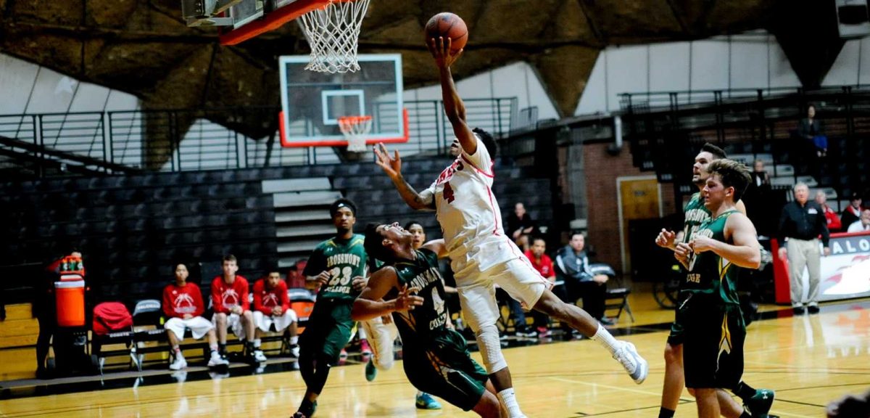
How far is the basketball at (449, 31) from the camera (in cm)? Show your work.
Endpoints: (428, 20), (467, 41)
Actual size: about 26.5 cm
Size in pixels = sqrt((467 - 428)^2 + (41 - 20)^2) = 44 px
Focal length: about 950 px
Distance from the camera = focal length * actual size / size in pixels = 950 * 26.5 / 44 = 572.2 cm
